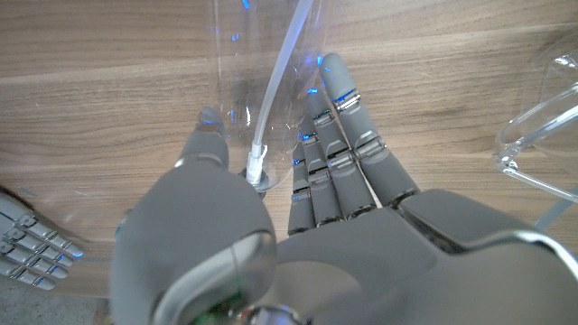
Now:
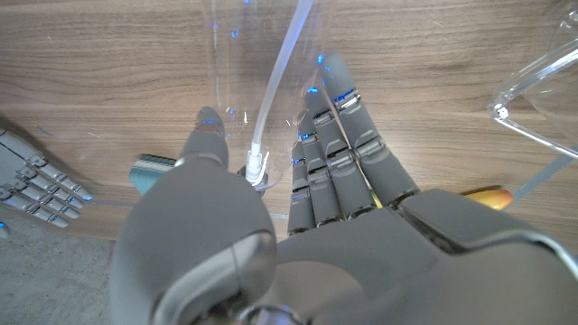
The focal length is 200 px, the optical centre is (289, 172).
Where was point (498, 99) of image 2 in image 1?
[505, 152]
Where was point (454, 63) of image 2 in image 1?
[447, 109]
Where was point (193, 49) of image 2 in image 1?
[182, 108]
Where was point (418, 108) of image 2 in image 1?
[416, 152]
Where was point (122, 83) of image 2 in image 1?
[110, 143]
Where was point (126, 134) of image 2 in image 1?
[114, 191]
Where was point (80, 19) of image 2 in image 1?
[69, 87]
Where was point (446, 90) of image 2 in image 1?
[442, 134]
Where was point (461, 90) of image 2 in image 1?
[458, 133]
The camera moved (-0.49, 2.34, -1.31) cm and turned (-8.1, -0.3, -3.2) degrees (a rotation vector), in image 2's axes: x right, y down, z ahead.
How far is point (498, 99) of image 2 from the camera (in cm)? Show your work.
Same point in image 1: (505, 152)
Lens distortion: small, but non-square pixels can throw off triangulation
Depth by eye ≈ 13.4 cm
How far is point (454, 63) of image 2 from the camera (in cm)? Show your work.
Same point in image 1: (447, 109)
Lens distortion: small, but non-square pixels can throw off triangulation
Depth by eye ≈ 18.9 cm
